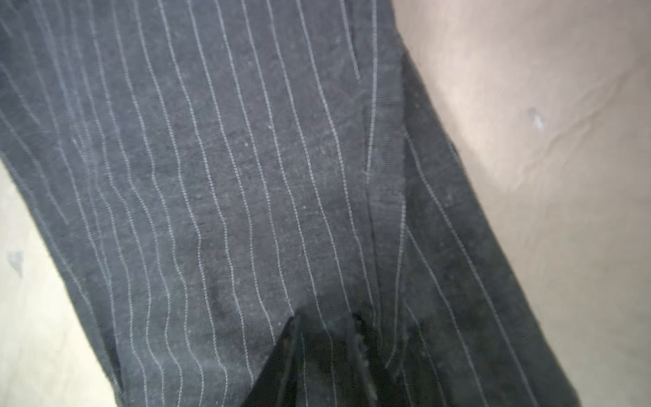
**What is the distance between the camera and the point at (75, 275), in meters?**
I'd estimate 0.135 meters.

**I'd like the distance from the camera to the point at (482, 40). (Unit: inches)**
Maybe 3.1 inches.

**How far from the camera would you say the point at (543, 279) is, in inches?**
3.2 inches.

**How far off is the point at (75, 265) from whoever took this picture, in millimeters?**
Approximately 132 millimeters.

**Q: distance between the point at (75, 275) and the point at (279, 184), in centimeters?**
Around 14.1 centimeters.

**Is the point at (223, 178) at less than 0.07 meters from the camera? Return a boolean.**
False

